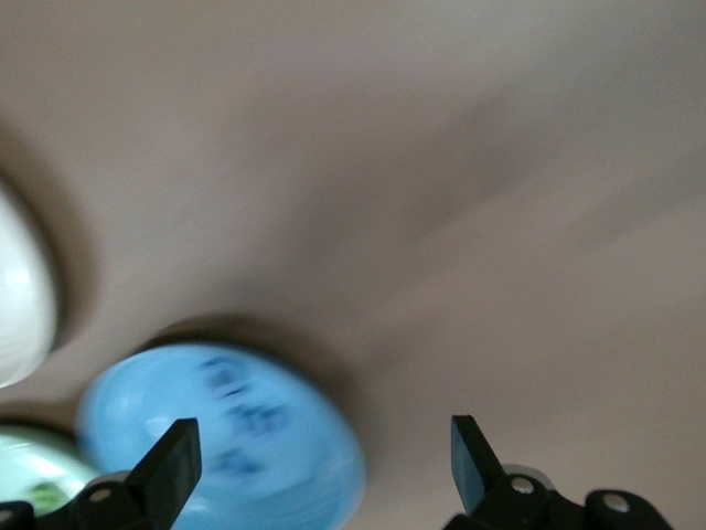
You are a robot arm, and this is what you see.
What's the distance to the spot at [205, 296] from the camera position? Report lengths in centimetres. Digits only. 28.2
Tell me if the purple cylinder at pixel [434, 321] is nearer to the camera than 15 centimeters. No purple cylinder visible.
Do you see a blue plate anywhere? Yes.
what is distance of the spot at [196, 326] to the camera
Report lengths in centimetres. Digits only. 29.2
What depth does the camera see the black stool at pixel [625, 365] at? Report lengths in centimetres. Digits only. Can't see any black stool.
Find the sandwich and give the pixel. Not in view.
